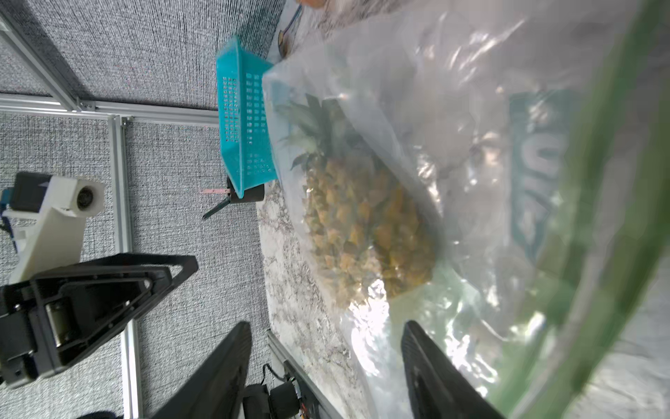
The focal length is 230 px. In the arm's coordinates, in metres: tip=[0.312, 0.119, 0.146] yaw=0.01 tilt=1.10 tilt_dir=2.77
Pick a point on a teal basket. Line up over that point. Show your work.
Teal basket: pixel (240, 67)
Going straight down, the gripper lands at: (502, 271)
Gap right in the image ≈ -0.348 m
Gap up in the image ≈ 0.218 m
Image right, in the arm's axes = (cos(yaw), sin(yaw)) = (cos(0.01), sin(0.01)) = (1.000, 0.010)
Image up, in the arm's axes = (-sin(yaw), cos(yaw)) = (-0.010, 1.000)
Move = gap right × image right + gap up × image up = -0.348 × (1.000, 0.010) + 0.218 × (-0.010, 1.000) = (-0.350, 0.215) m
Target = tip + move = (0.312, 0.119) + (-0.350, 0.215) = (-0.038, 0.334) m
Distance to move = √((-0.350)² + 0.215²) = 0.411 m
Lined up before moving (within 0.02 m)? 0.411 ≥ 0.02, so no
